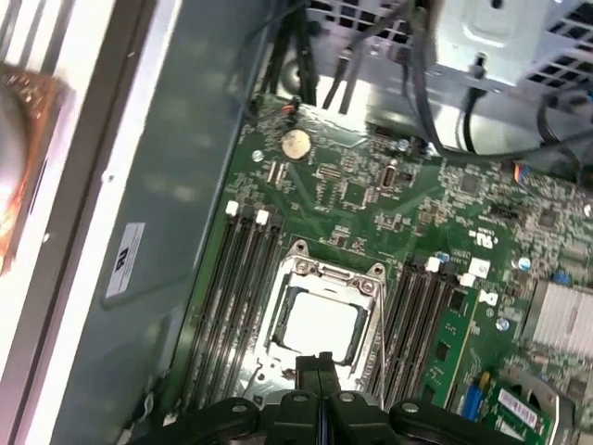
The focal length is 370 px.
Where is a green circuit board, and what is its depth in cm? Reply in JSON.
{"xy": [369, 199], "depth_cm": 25.4}
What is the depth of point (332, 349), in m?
0.245
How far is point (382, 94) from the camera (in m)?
0.269
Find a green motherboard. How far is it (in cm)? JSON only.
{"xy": [464, 240], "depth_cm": 25.2}
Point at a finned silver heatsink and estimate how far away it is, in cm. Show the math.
Location: (559, 324)
Edge pixels: (556, 349), (572, 288)
Size in the image = √((572 - 556)² + (349 - 288)²) = 63 px
Physical size ≈ 4.2 cm
Depth = focal length × physical size / size in the image = 370 × 4.2 / 63 = 24.7 cm
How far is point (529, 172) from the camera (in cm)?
25.4
